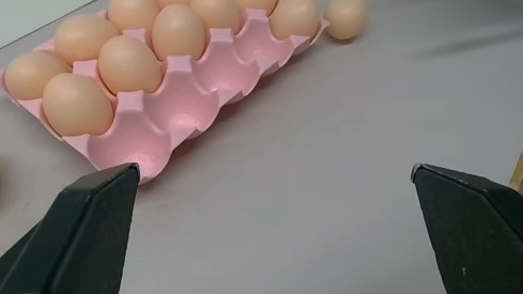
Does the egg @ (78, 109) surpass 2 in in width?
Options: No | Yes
No

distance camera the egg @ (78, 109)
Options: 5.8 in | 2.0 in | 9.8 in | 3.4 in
9.8 in

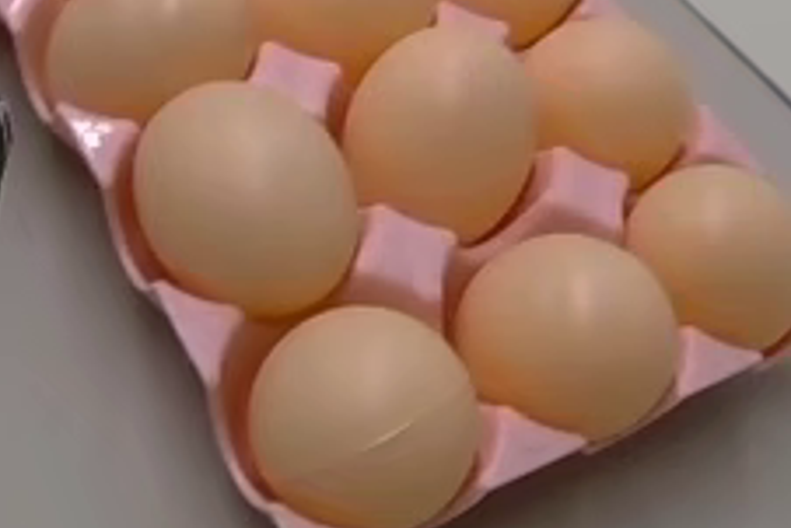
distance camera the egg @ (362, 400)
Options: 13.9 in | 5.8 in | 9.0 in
9.0 in

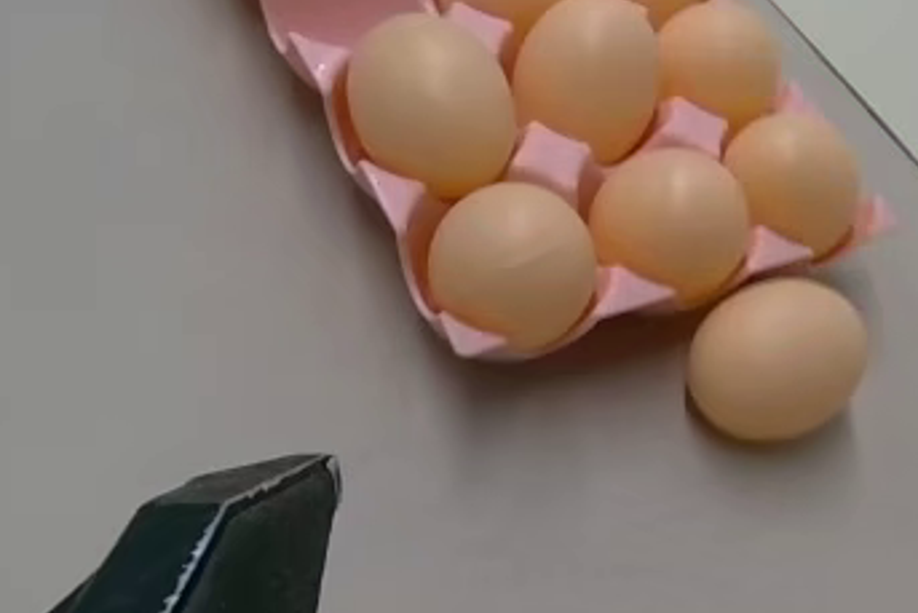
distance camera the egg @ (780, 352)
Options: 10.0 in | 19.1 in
10.0 in

